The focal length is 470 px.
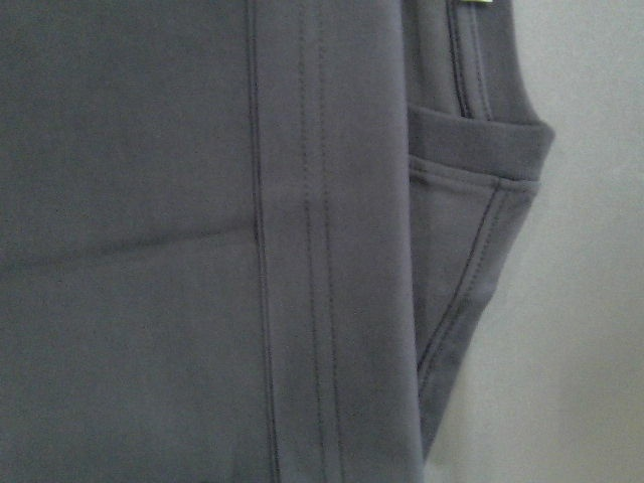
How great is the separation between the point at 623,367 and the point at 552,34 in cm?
12.0

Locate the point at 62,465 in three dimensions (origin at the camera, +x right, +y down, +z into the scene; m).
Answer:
(-0.079, 0.068, 0.140)

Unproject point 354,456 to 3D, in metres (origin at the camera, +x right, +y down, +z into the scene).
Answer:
(0.010, 0.068, 0.145)

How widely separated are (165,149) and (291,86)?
4.2 centimetres

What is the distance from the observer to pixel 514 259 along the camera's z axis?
15.8cm

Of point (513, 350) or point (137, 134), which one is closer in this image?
point (137, 134)

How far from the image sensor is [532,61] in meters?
0.156

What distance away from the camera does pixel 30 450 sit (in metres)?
0.138

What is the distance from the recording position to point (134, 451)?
0.143 metres

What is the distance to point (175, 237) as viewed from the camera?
0.465 ft

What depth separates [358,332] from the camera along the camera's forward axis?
0.144 metres

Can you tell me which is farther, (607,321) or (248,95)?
(607,321)

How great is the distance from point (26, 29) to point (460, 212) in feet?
0.462

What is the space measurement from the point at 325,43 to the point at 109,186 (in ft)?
0.255

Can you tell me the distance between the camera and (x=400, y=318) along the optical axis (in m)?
0.143

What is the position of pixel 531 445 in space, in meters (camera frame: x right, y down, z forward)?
(0.073, 0.072, 0.162)

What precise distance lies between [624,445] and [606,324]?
4.6 cm

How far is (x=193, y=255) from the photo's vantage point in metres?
0.143

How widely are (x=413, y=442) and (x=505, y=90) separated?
0.382ft

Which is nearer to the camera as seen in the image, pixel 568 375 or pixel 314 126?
pixel 314 126

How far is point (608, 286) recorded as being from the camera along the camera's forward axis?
6.46 inches
